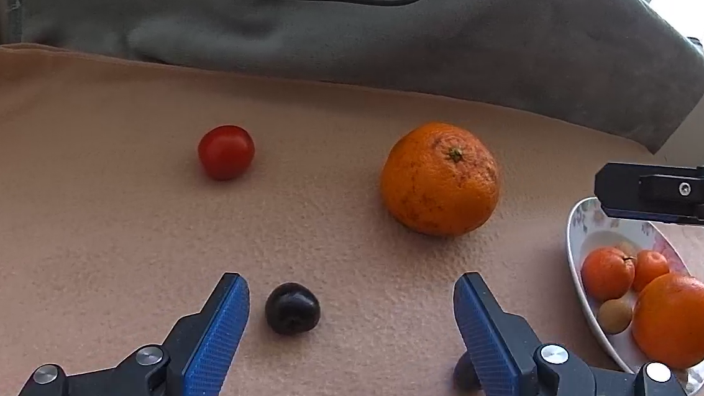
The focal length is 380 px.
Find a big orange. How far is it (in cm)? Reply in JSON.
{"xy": [440, 179], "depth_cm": 20.1}
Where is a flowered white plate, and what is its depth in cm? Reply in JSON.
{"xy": [592, 230], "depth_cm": 25.5}
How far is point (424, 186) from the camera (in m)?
0.20
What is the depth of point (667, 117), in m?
0.42
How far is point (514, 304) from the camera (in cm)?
20.9
